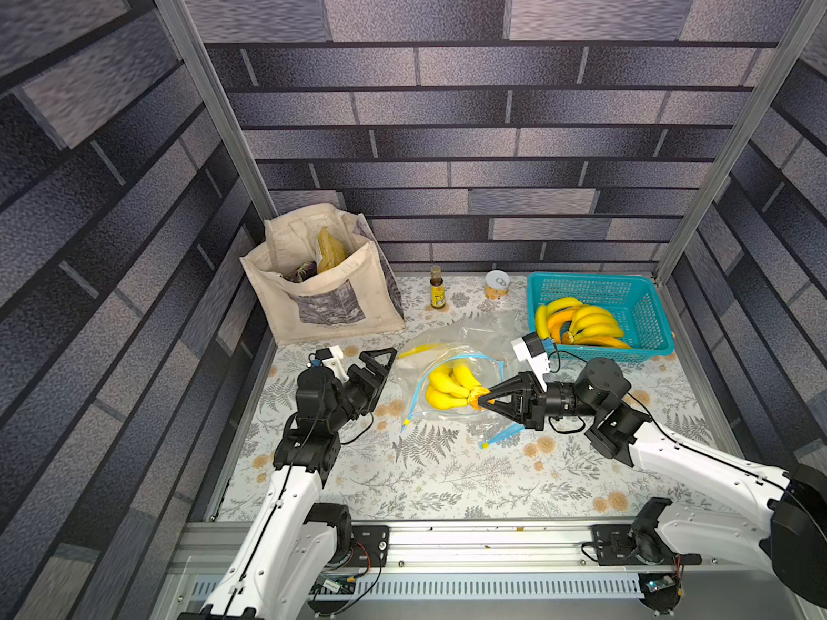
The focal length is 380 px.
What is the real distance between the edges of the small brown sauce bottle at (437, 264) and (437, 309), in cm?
15.2
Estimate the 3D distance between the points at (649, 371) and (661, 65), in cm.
71.8
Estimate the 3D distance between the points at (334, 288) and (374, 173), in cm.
34.4
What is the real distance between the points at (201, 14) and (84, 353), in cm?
65.6
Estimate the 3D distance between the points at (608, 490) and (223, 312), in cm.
95.9
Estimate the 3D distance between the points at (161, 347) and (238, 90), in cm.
57.4
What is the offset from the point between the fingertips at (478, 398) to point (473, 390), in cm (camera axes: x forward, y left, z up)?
-0.4, 0.9, 1.5
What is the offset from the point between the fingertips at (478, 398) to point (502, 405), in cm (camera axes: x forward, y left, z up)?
1.2, -4.0, -1.4
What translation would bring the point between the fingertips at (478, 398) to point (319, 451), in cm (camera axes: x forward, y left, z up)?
-7.1, 24.4, -6.2
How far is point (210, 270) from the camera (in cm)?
84.4
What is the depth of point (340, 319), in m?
0.996
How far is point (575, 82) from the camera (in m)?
0.846
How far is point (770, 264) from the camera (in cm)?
82.6
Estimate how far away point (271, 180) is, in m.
1.008
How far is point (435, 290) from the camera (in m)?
1.088
